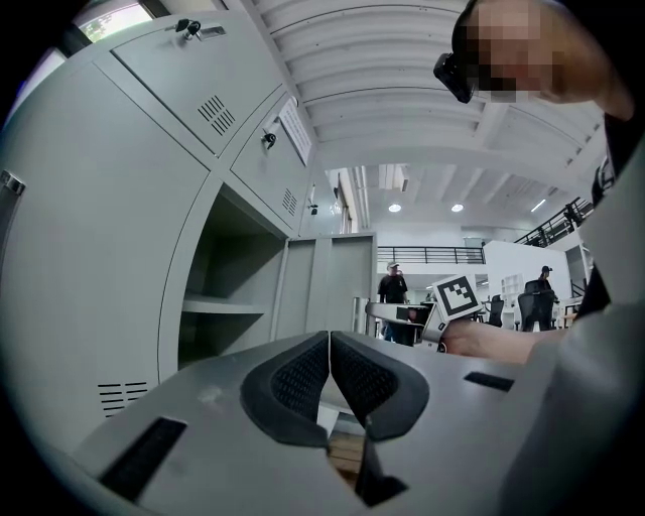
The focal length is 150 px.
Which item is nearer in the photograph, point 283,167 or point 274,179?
point 274,179

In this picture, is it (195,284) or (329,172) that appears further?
(329,172)

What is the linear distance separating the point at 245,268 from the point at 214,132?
40.0 cm

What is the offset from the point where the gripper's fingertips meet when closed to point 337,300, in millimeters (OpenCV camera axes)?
(19, 47, 236)

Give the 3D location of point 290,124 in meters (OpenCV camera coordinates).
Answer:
(-0.114, -0.440, 0.401)

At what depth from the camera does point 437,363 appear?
0.052 meters

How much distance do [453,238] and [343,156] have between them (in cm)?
671.4

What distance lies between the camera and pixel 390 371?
53 mm

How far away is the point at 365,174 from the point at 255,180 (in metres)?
5.307

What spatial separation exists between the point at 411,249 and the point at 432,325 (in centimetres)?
703.0

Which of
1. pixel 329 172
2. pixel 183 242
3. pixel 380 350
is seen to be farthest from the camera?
pixel 329 172

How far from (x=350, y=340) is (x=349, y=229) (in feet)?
21.483

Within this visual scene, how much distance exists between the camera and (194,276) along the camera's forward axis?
0.484 metres

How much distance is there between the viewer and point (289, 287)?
40.1 centimetres

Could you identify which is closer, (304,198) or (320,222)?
(304,198)

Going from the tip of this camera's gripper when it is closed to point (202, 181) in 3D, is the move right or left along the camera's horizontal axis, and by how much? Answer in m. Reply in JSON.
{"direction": "left", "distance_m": 0.197}

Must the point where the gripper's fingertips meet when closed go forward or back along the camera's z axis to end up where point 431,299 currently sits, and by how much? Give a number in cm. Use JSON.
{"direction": "forward", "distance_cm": 11.1}

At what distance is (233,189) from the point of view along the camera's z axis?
0.243 metres

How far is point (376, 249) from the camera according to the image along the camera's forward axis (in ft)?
1.115

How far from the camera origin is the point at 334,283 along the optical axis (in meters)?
0.361

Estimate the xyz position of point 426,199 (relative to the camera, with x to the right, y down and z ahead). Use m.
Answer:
(3.837, -2.230, 4.943)

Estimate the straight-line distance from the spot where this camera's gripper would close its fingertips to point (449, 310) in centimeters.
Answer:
18.9

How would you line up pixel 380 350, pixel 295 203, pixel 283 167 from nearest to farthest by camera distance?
pixel 380 350 → pixel 283 167 → pixel 295 203

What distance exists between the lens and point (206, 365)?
5.1 cm

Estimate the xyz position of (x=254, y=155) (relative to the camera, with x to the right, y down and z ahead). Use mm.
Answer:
(-156, -226, 282)

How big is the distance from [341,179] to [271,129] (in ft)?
15.830

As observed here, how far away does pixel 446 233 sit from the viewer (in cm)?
561.7
